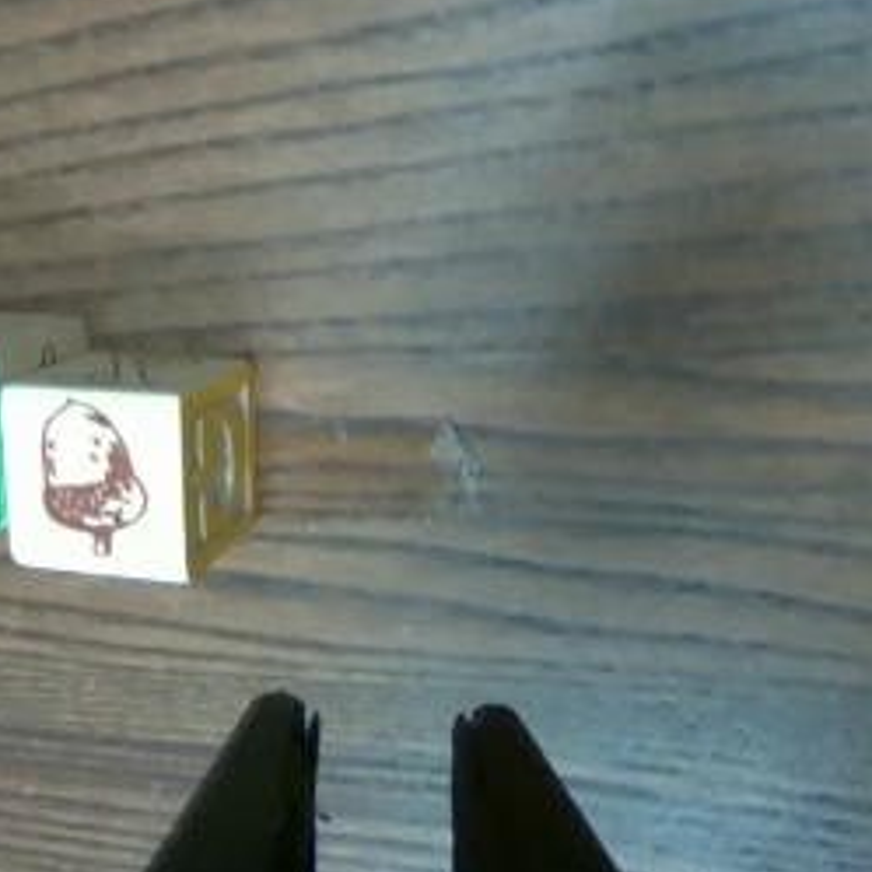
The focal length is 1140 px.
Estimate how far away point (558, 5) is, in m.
0.17
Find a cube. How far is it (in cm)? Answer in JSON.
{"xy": [131, 432], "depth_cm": 16.8}
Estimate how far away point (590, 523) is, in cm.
18.5
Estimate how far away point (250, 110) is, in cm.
18.7
